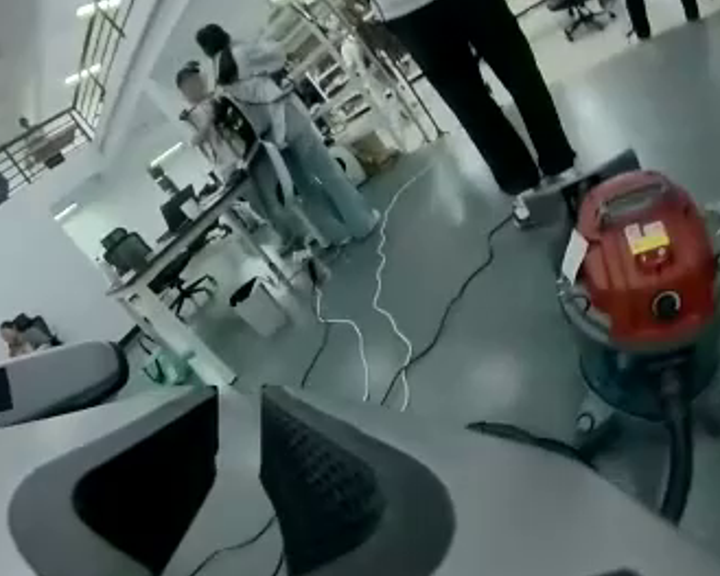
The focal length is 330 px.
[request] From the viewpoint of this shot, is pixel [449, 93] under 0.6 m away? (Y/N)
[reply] N
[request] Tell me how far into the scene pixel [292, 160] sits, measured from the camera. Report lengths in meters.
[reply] 1.83 m
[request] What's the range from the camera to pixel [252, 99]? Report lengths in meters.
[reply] 1.57 m
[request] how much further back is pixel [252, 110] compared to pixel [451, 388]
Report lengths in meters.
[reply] 0.56 m
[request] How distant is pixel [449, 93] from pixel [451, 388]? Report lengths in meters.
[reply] 0.99 m
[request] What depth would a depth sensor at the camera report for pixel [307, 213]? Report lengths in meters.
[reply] 2.10 m
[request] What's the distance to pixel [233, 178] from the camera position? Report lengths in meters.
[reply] 1.83 m
